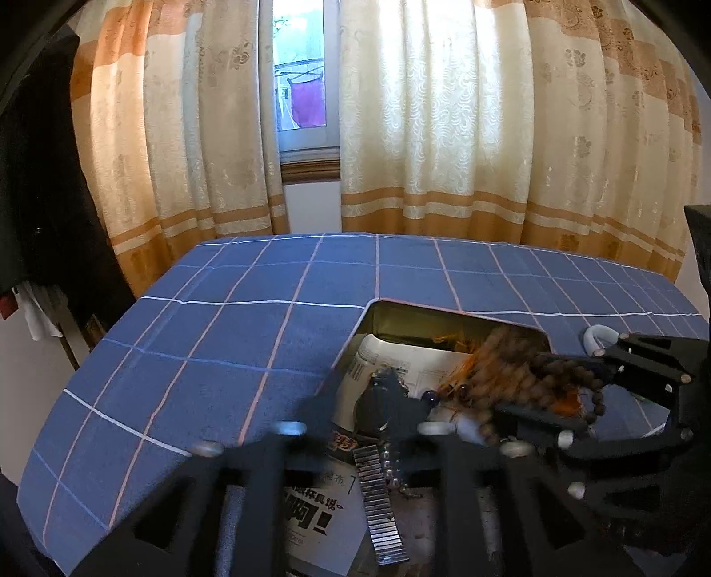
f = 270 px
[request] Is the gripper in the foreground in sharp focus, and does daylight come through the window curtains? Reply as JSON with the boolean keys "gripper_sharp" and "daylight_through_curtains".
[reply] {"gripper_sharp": false, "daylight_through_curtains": true}
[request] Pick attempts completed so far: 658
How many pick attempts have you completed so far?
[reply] I have completed 658 pick attempts so far.
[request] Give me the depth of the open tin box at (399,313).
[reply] 220mm
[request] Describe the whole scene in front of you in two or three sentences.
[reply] Your dark gripper is in the foreground, above an open metal tin holding a watch with a metal band, strings of beads and printed paper. The tin rests on a blue checked cloth with white and orange-pink lines. Behind it, cream and orange-brown curtains hang in front of a window, and dark clothing hangs at the left.
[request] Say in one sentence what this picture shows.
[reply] A dark gripper is held over an open tin containing a watch, beads and printed paper, on a bed or table covered in blue checked fabric.
